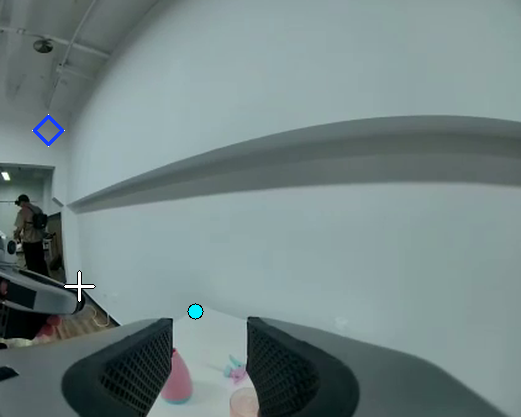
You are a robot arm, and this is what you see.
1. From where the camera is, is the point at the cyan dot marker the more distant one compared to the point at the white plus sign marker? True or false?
false
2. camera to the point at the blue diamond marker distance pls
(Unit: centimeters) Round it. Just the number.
172
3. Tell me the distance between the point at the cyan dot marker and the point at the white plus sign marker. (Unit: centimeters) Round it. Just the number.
297
